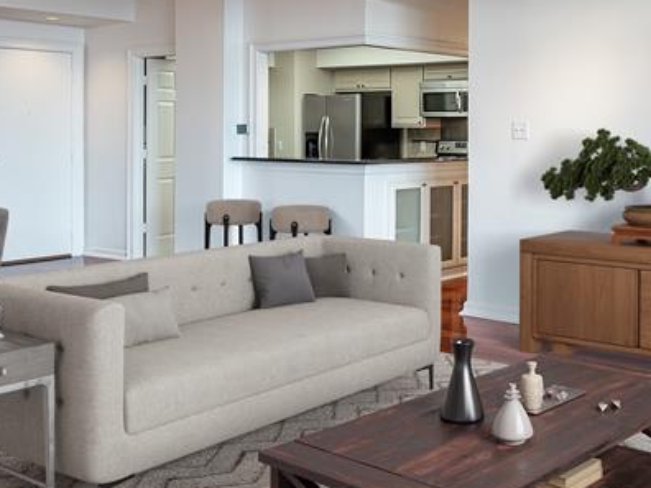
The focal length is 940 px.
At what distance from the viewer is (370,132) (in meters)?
9.88

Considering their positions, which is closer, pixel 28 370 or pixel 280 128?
pixel 28 370

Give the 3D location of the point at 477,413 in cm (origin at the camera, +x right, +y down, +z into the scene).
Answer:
(49, 53, 300)

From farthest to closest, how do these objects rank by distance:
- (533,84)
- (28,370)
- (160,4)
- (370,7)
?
(160,4), (370,7), (533,84), (28,370)

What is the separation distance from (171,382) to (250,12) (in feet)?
17.3

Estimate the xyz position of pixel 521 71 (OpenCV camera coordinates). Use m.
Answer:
(1.32, -1.16, 6.15)

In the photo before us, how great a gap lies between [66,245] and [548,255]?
6.14m

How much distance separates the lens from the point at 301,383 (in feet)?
13.0

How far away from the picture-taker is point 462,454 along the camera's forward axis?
2729 mm

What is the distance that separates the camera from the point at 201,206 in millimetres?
8407

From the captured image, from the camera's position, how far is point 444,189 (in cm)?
816

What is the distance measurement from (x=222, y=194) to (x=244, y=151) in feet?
1.33

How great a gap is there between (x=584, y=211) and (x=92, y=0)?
5.35 meters

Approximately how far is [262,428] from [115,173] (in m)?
6.27

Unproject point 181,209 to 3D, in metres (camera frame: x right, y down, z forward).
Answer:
(-1.24, -0.32, 8.67)

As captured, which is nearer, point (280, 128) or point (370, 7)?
point (370, 7)

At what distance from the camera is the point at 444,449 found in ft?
9.11

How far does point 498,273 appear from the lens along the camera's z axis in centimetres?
644

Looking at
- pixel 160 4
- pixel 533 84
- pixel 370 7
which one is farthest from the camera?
pixel 160 4

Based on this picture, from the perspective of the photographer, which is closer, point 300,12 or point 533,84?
point 533,84

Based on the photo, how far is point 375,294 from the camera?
4.81 m

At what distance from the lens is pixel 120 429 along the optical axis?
10.8 ft

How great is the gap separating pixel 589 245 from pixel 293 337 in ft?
7.01
